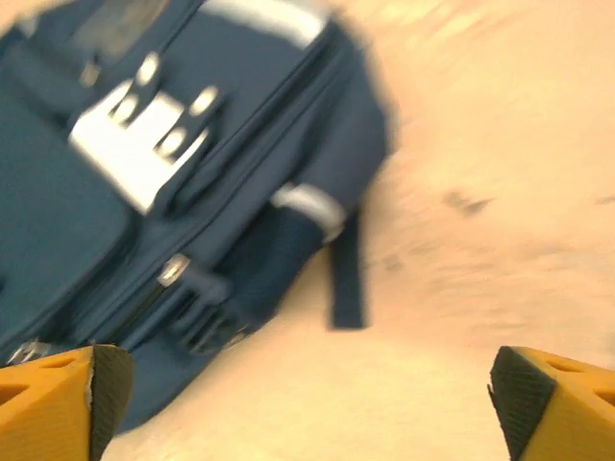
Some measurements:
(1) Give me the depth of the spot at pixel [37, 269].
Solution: 213 mm.
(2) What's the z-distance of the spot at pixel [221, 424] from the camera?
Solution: 237 mm.
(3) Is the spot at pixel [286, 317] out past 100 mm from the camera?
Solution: Yes.
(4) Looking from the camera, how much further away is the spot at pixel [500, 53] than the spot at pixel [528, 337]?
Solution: 111 mm.
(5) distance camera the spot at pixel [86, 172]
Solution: 246 mm.
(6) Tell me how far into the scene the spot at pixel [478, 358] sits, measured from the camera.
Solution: 235 mm.
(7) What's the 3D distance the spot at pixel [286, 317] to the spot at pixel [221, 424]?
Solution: 78 mm.
